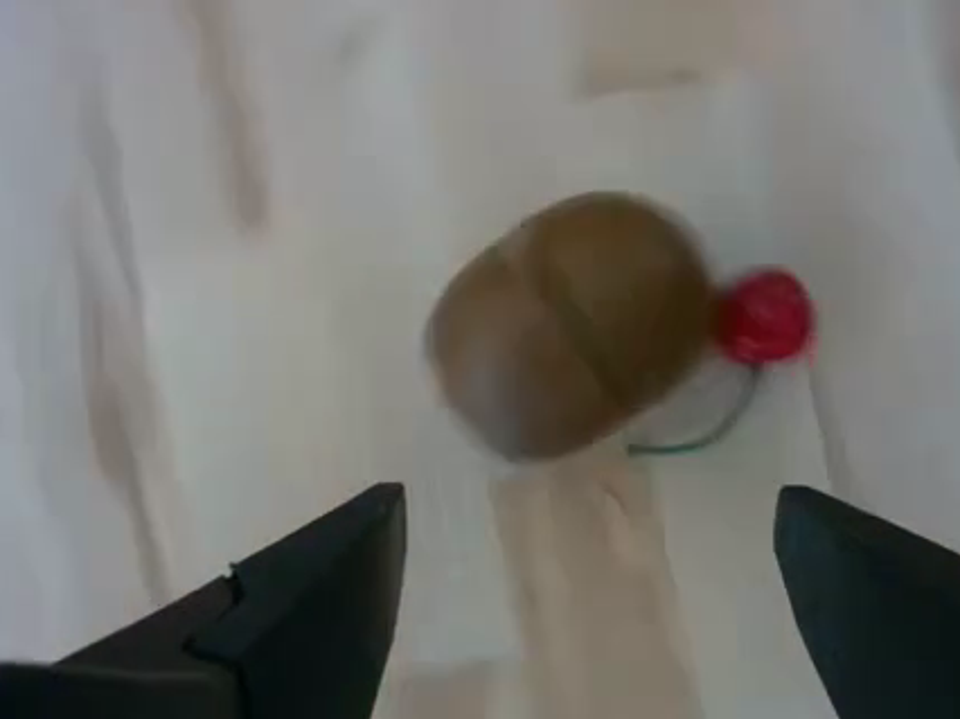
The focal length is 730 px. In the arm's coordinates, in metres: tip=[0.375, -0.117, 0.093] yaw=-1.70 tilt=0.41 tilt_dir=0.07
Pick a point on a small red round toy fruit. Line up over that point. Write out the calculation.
Small red round toy fruit: pixel (769, 314)
Going straight down, the gripper lands at: (593, 475)
Offset right in the image ≈ 0.041 m
Offset up in the image ≈ 0.040 m
Image right, in the arm's axes = (cos(yaw), sin(yaw)) = (cos(-1.70), sin(-1.70)) = (-0.129, -0.992)
Image up, in the arm's axes = (-sin(yaw), cos(yaw)) = (0.992, -0.129)
Move = offset right × image right + offset up × image up = 0.041 × (-0.129, -0.992) + 0.040 × (0.992, -0.129) = (0.034, -0.046) m
Target = tip + move = (0.375, -0.117) + (0.034, -0.046) = (0.409, -0.163) m
Length of the move = √(0.034² + (-0.046)²) = 0.057 m
Lined up already (within 0.02 m)? 0.057 ≥ 0.02, so no
